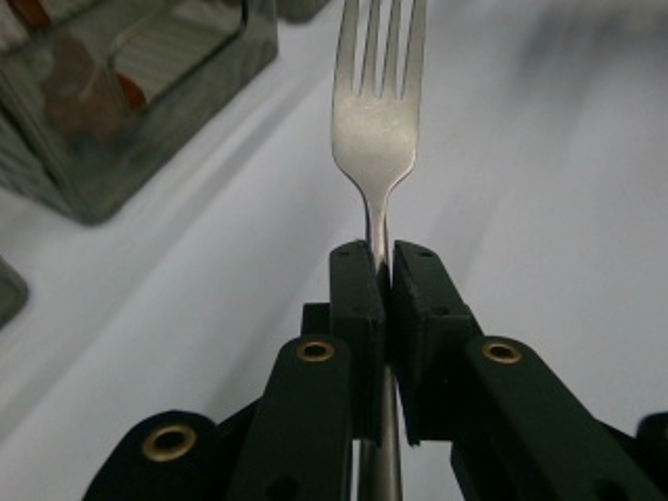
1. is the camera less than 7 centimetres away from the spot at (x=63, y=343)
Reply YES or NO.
NO
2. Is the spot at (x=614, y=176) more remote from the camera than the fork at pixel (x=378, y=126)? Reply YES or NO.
YES
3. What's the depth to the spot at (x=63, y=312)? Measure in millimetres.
167 millimetres
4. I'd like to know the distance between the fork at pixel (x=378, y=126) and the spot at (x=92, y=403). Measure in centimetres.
12.8 centimetres
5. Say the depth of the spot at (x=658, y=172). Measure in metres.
0.222 metres
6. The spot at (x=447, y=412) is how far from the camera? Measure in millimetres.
79 millimetres
